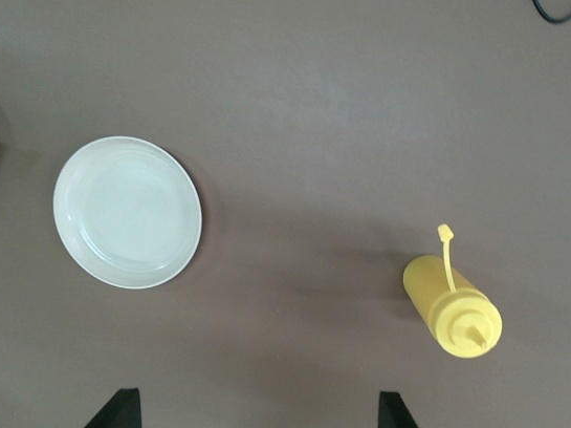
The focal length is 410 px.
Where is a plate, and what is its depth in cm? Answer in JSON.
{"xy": [127, 205], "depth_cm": 54.1}
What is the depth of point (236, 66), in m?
0.495
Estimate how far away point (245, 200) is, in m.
0.532
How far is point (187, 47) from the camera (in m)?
0.494
